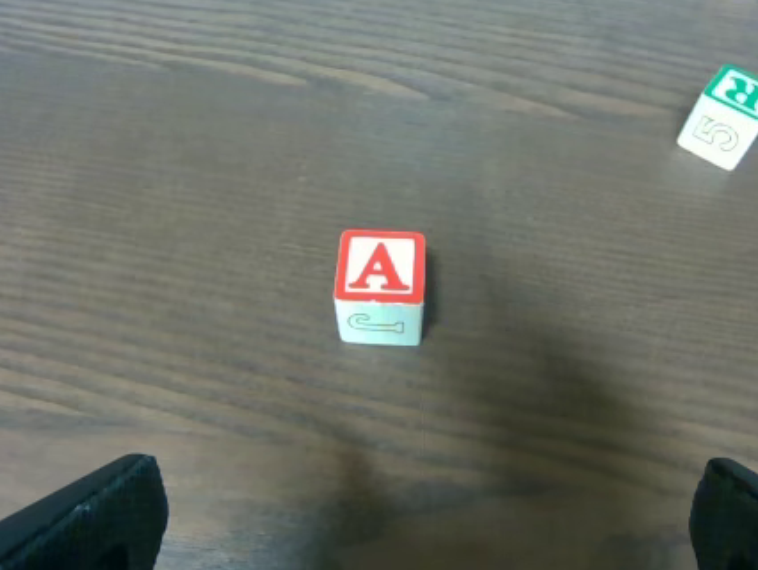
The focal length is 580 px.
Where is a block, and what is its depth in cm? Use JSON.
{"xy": [378, 289], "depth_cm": 19.3}
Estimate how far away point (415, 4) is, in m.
0.337
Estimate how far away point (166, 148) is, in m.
0.266
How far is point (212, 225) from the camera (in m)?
0.243
